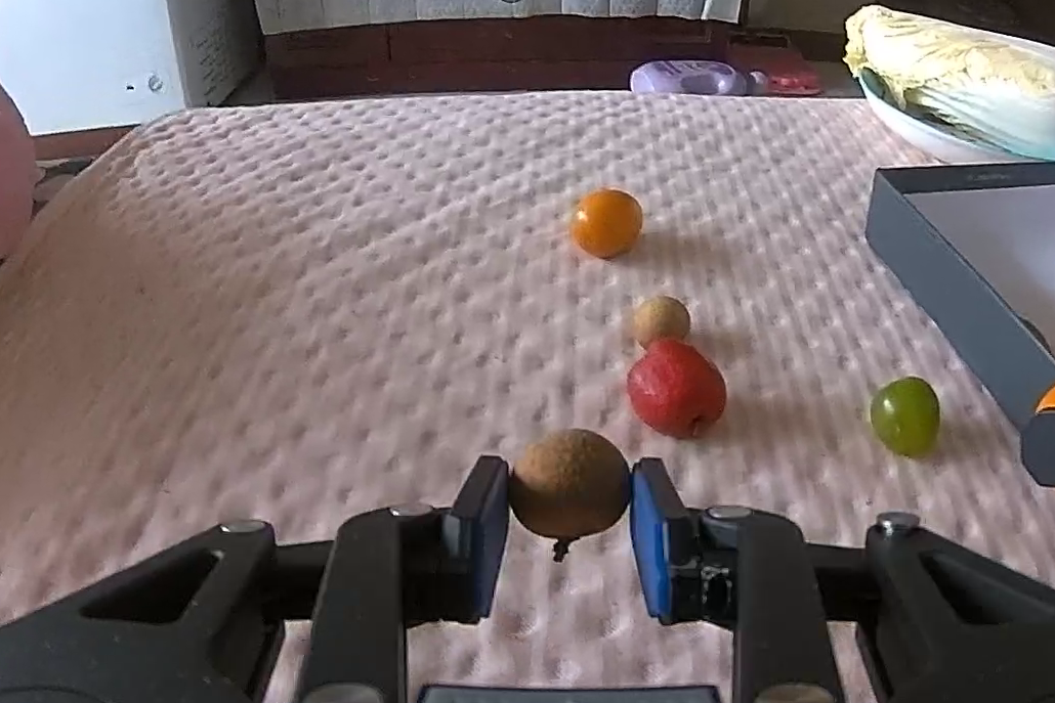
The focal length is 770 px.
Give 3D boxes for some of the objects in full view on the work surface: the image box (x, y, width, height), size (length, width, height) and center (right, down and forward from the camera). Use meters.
red apple: [627, 338, 100, 101], [0.034, 0.024, 0.027], [0.054, 0.017, 0.275] m

